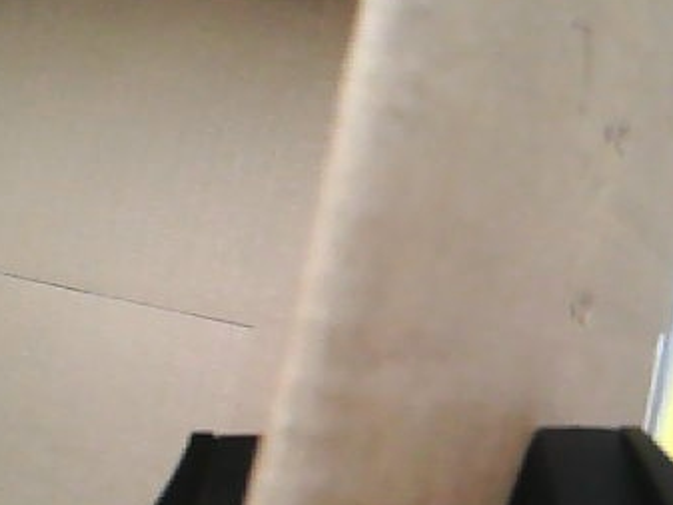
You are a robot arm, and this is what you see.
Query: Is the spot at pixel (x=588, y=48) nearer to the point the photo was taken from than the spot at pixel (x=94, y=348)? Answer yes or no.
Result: Yes
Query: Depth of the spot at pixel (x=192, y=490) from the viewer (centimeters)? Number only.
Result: 9.4
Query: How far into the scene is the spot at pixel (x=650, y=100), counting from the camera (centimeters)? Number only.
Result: 15.1
